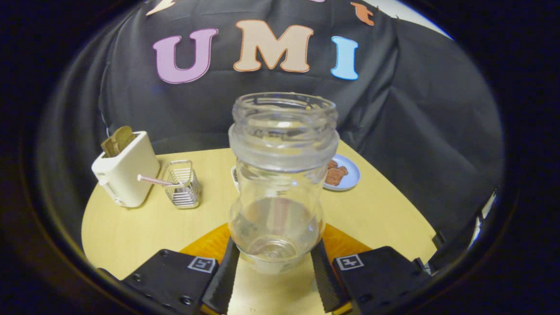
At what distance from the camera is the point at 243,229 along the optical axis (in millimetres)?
92

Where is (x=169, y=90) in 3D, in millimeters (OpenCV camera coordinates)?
(-441, -312, 467)

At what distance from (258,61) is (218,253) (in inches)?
26.46

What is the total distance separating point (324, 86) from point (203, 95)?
1.757ft

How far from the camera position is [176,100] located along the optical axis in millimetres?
500

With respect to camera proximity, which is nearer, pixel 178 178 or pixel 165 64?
pixel 178 178

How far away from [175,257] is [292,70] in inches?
28.02

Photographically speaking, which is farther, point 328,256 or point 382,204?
point 382,204

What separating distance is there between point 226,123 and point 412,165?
896 mm

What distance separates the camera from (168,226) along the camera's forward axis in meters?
0.245

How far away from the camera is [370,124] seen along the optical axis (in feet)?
2.494

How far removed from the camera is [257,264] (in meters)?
0.098

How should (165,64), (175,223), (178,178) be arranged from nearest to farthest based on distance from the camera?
(175,223), (178,178), (165,64)

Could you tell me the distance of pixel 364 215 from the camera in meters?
0.322

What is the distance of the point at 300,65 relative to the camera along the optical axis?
1.846ft

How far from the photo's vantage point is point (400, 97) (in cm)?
56.5

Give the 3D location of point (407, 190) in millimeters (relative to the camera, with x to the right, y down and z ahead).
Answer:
(647, 186, 594)

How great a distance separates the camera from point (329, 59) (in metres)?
0.572

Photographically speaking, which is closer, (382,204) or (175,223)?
(175,223)

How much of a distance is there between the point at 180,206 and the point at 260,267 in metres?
0.273

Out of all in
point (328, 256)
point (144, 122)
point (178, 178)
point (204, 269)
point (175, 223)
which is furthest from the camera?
point (144, 122)

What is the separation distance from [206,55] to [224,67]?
0.341 feet

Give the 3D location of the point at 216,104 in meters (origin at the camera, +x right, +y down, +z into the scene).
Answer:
(-0.254, -0.246, 0.571)
